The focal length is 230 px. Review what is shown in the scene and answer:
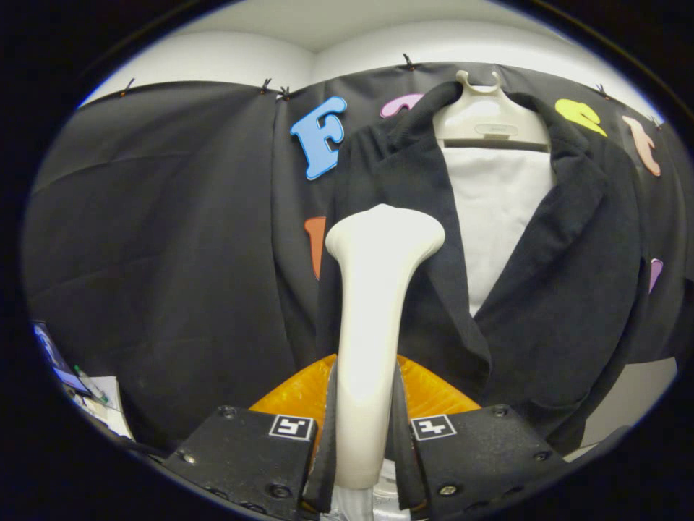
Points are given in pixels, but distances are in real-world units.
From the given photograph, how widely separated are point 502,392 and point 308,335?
0.802m

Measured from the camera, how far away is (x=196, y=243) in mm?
620

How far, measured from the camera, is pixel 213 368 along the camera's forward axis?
2.168ft

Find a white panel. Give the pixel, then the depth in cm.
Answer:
[496,210], 17.1 cm

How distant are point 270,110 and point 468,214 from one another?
3.053 feet

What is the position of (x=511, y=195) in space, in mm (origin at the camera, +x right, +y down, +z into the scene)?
(143, -68, 160)

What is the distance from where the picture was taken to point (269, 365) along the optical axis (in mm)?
829

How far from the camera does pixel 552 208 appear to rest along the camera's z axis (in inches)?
4.96

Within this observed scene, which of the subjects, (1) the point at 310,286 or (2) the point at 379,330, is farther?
(1) the point at 310,286

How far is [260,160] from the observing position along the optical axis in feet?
2.409

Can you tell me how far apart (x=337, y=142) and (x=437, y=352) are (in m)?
0.743

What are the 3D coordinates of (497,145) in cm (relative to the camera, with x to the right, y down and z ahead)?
(14.3, -13.2, 16.4)

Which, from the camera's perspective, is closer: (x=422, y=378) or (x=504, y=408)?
(x=504, y=408)

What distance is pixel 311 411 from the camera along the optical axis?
0.078 m

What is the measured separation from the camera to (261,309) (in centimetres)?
81.2

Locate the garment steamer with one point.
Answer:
(368, 318)

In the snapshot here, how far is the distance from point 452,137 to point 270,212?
0.743 m

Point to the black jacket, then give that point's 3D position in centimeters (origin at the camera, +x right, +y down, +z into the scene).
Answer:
(550,275), at (16.8, 1.4, 13.7)

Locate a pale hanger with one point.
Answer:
[489,119]

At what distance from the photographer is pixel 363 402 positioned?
0.092 meters

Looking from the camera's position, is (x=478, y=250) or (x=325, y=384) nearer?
(x=325, y=384)
